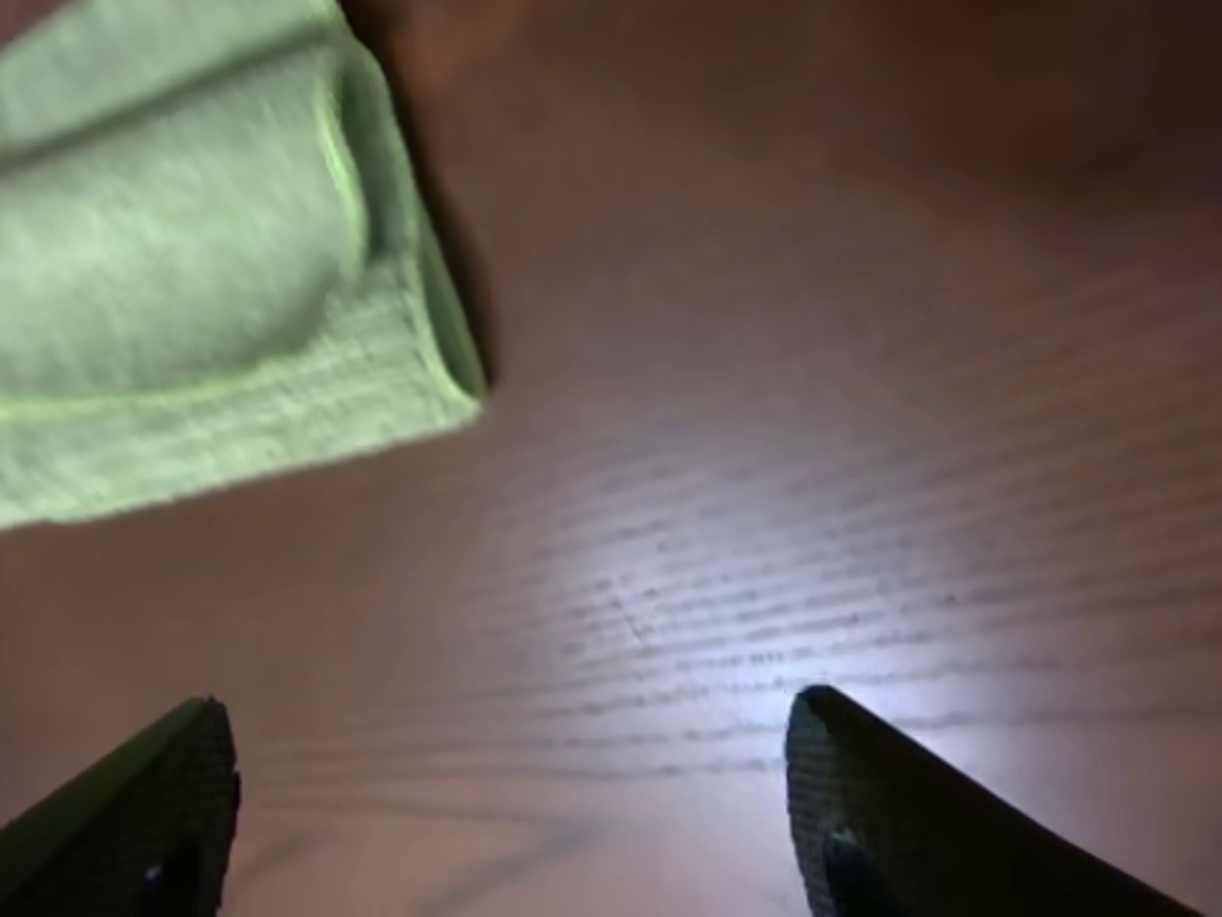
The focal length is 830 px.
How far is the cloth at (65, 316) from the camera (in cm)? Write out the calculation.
Real span ≈ 12.9 cm
Endpoints: (2, 51), (113, 512)
Span in the image = sqrt((113 - 2)^2 + (512 - 51)^2) = 474 px
Distance from the camera = focal length * real span / span in the image = 830 * 12.9 / 474 = 22.6 cm
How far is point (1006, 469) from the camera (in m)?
0.15
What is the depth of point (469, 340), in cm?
18.4
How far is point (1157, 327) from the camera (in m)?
0.13
